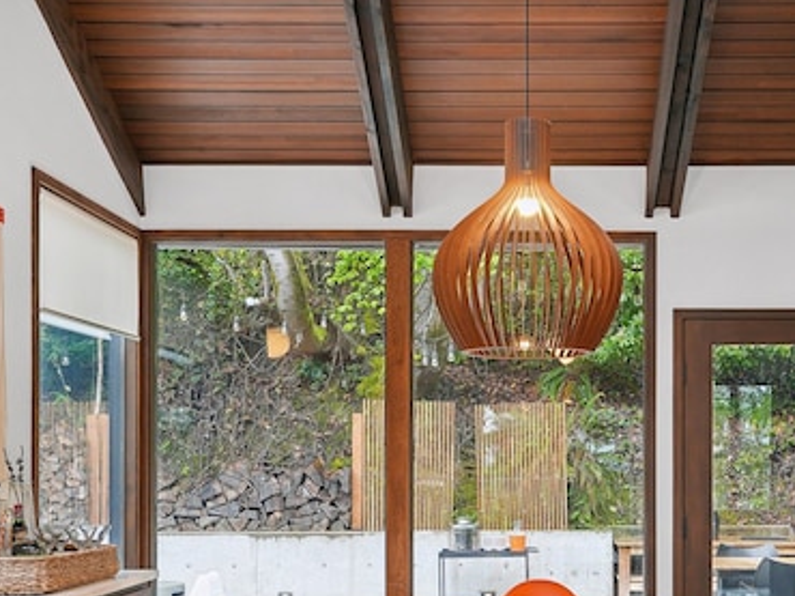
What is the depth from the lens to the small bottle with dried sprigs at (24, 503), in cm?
363.6
